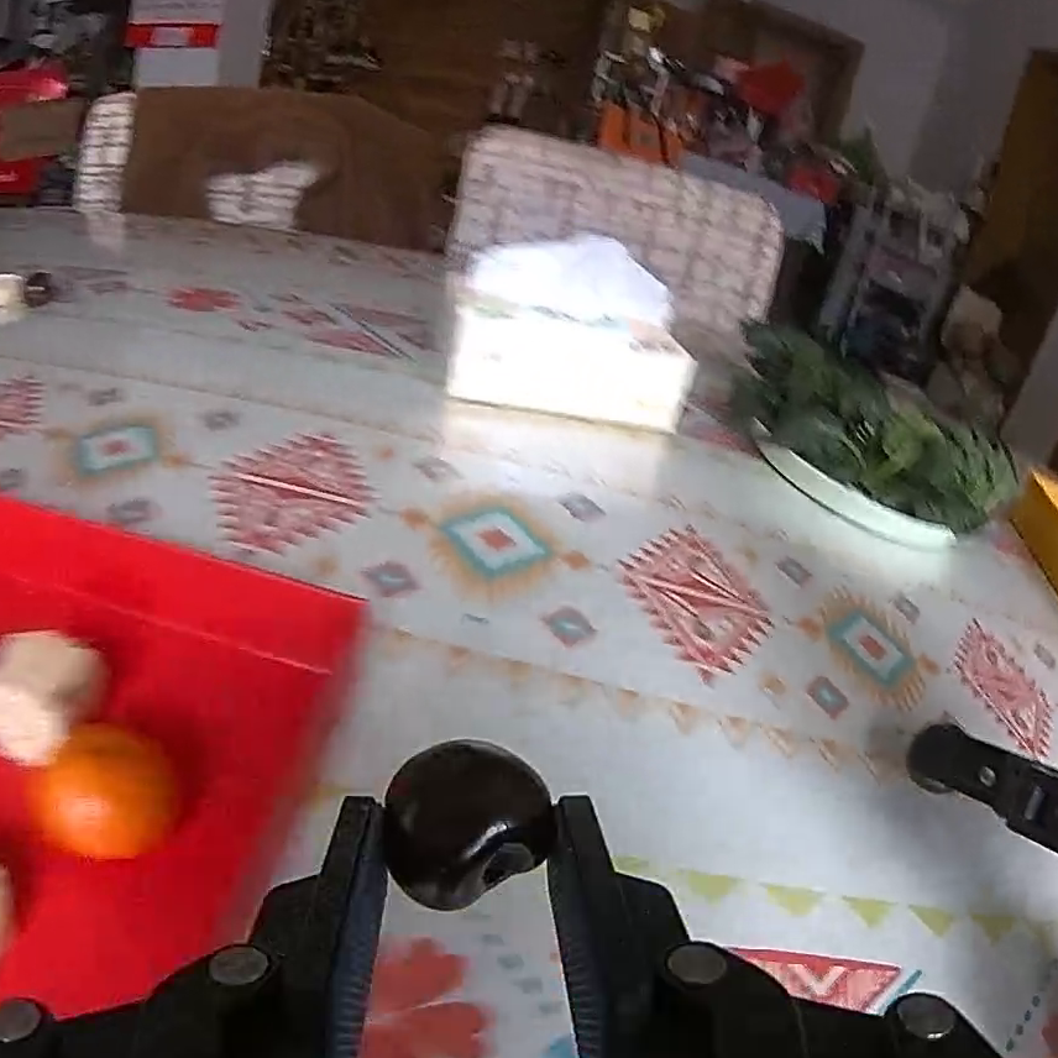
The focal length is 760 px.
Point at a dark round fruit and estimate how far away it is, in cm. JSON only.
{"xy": [466, 821], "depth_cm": 11.3}
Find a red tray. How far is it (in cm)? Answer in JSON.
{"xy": [225, 629], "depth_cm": 24.1}
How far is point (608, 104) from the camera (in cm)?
213.5
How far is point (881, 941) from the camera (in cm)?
20.5
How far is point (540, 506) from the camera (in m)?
0.35
